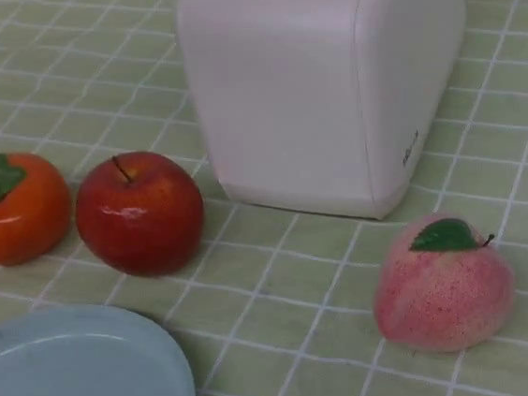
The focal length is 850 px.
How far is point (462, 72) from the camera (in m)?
0.678
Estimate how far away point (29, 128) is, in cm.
71.7
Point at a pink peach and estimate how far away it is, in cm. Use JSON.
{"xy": [447, 282], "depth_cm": 45.0}
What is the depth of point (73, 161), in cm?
67.7
